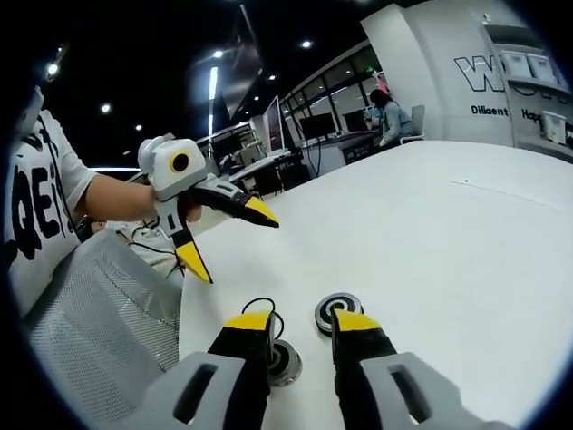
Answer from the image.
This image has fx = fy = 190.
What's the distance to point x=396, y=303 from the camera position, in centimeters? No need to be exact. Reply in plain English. From where the picture was taken, point x=396, y=303 is about 14cm away.
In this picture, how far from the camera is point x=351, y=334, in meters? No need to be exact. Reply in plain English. The camera is separated from point x=351, y=334 by 0.08m.
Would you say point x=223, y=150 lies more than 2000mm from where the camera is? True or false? True.
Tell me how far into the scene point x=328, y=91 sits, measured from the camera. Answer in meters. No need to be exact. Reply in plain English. The distance between the lens and point x=328, y=91 is 3.45m.
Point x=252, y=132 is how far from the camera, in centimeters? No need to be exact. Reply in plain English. Point x=252, y=132 sits 443cm from the camera.
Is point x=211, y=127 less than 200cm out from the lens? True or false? False.
